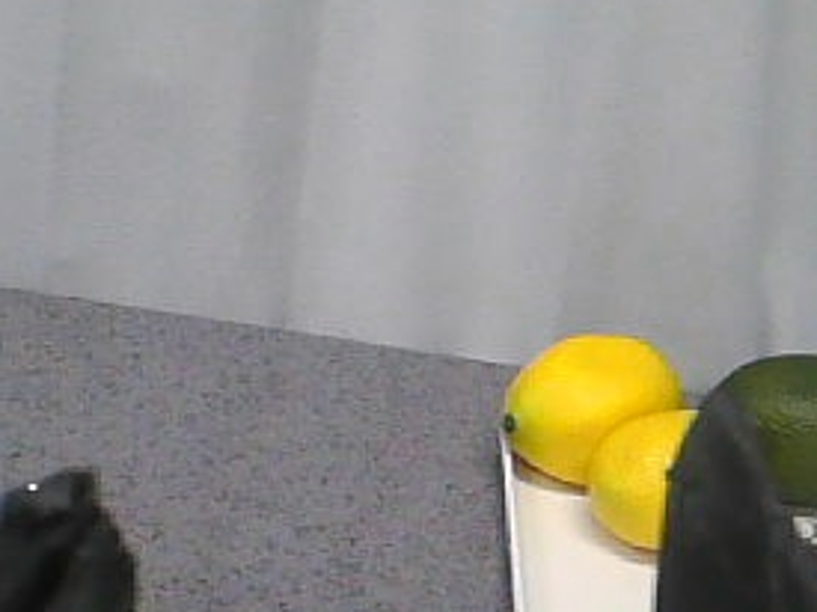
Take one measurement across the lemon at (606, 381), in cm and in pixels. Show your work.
Actual span ≈ 7.9 cm
Endpoints: (518, 450), (655, 345)
Apparent span = √((655 - 518)² + (450 - 345)²) = 173 px
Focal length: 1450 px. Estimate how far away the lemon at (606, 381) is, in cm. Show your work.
Depth = focal length · actual span / apparent span = 1450 · 7.9 / 173 = 66.2 cm
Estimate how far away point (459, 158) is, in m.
0.733
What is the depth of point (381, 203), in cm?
74.3
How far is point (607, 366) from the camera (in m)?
0.641
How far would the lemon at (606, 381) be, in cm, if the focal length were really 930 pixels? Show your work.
Depth = focal length · actual span / apparent span = 930 · 7.9 / 173 = 42.5 cm
